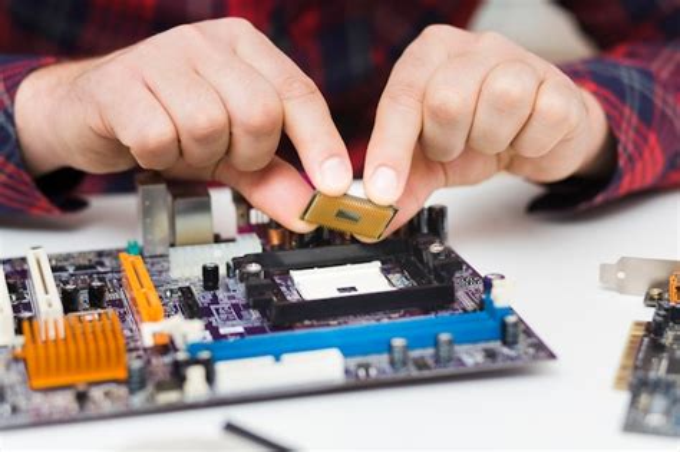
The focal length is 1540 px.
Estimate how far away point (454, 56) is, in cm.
77.2
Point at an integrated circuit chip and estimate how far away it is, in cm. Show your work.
Position in the image: (349, 214)
Endpoints: (306, 208), (390, 221)
Apparent span = sqrt((390 - 306)^2 + (221 - 208)^2) = 85 px
Real span ≈ 3.9 cm
Depth = focal length * real span / apparent span = 1540 * 3.9 / 85 = 70.7 cm
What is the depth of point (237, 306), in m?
0.68
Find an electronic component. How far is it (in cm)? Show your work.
Position in the image: (363, 336)
Endpoints: (188, 350), (510, 313)
Apparent span = sqrt((510 - 188)^2 + (350 - 313)^2) = 324 px
Real span ≈ 13.4 cm
Depth = focal length * real span / apparent span = 1540 * 13.4 / 324 = 63.7 cm
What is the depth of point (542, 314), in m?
0.70
